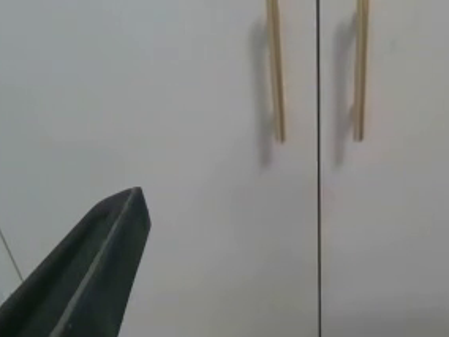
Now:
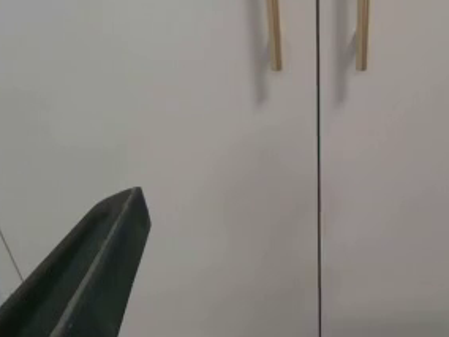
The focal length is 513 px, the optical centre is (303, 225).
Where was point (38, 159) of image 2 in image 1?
[55, 212]
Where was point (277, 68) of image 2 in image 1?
[281, 139]
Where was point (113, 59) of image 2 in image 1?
[127, 126]
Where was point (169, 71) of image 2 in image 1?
[180, 137]
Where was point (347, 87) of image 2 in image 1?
[345, 151]
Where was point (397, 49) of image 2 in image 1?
[392, 118]
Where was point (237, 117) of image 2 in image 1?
[243, 177]
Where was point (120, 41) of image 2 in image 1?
[135, 111]
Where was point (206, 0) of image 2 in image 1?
[214, 76]
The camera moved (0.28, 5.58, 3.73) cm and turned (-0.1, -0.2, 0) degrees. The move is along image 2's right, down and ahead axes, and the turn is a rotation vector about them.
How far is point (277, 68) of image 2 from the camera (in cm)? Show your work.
Same point in image 1: (281, 139)
Lens distortion: small
Corrected for the turn = (281, 139) rotated by (0.1, 0.2, 0) degrees = (283, 138)
Shift in y = 138 - 68 = 70 px
Pixels from centre = 138 - 225 = -87 px
Depth = (focal length * move down - pixels from centre * move ahead) / shift = (513 * 5.58 - (-87) * 3.73) / 70 = (2862.54 - (-324.51)) / 70 = 3187.05 / 70 = 45.5 cm
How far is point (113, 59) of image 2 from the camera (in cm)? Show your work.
Same point in image 1: (127, 126)
Lens distortion: small
Corrected for the turn = (127, 126) rotated by (0.1, 0.2, 0) degrees = (129, 125)
Shift in y = 125 - 59 = 66 px
Pixels from centre = 125 - 225 = -100 px
Depth = (focal length * move down - pixels from centre * move ahead) / shift = (513 * 5.58 - (-100) * 3.73) / 66 = (2862.54 - (-373)) / 66 = 3235.54 / 66 = 49.0 cm
